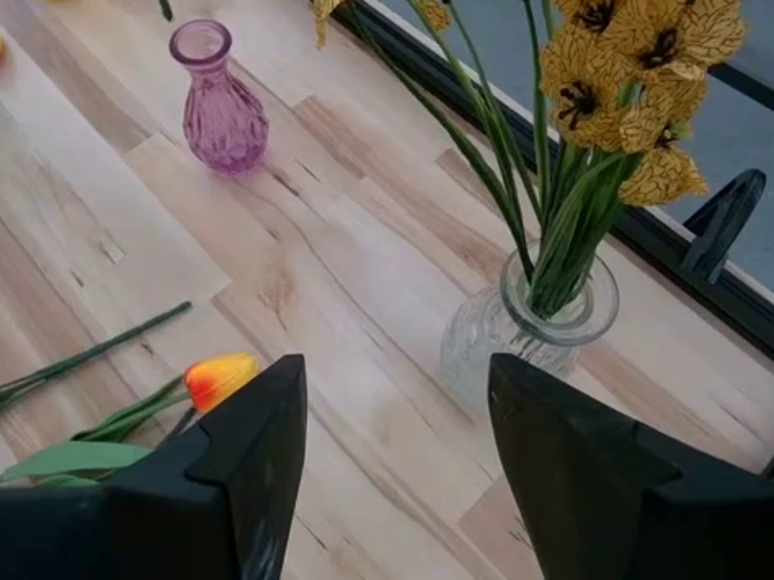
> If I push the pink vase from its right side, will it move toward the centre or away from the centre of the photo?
away from the centre
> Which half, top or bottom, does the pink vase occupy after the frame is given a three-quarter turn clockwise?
bottom
